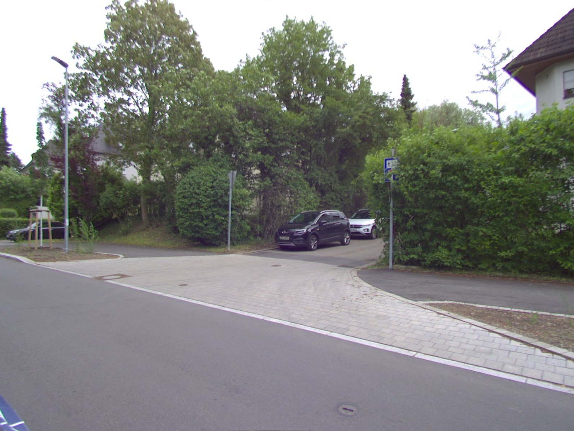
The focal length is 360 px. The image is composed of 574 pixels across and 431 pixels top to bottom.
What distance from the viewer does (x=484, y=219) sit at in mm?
8299

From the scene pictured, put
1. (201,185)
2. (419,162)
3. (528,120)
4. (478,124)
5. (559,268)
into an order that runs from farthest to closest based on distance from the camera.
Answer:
(201,185), (419,162), (478,124), (528,120), (559,268)

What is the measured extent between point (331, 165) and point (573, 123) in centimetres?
1280

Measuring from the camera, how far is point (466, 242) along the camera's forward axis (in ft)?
28.9

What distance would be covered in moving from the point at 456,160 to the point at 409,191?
1267mm

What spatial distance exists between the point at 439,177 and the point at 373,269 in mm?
2921

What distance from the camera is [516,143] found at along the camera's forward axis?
27.4ft

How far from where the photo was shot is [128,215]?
25.8m

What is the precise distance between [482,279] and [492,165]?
2.52m

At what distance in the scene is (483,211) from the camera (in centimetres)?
855

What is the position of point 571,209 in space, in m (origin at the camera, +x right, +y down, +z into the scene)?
(5.72, -0.11, 7.48)

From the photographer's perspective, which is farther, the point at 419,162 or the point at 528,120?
the point at 419,162

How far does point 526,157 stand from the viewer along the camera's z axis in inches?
320

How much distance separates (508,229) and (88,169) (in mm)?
22280

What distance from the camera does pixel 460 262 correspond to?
8779 mm

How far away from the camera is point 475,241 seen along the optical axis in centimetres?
870

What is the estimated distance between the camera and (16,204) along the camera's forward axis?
3385 centimetres

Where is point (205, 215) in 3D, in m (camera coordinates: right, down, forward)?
(-3.33, -0.01, 14.53)

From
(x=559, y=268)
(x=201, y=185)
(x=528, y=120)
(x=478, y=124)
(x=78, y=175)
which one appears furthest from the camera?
(x=78, y=175)

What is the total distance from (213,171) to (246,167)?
2565 mm

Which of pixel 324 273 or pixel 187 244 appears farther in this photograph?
pixel 187 244

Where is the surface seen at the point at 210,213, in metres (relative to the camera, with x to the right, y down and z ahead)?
(-3.15, -0.10, 14.53)

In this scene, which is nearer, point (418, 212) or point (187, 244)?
point (418, 212)
